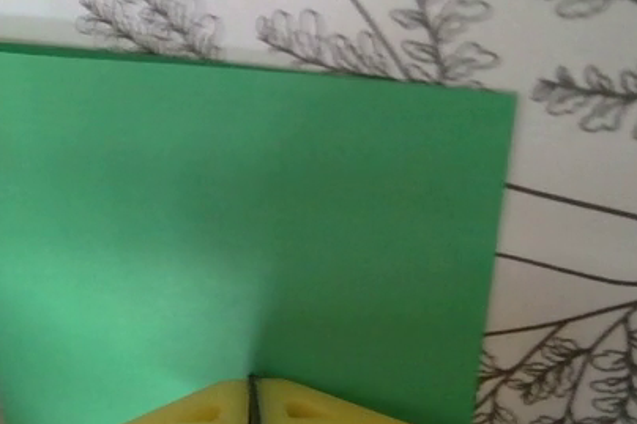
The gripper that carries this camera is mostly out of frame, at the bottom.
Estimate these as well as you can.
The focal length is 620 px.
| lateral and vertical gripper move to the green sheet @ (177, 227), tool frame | 11 millimetres left, 26 millimetres up. |
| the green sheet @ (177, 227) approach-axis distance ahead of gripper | 9 millimetres. |
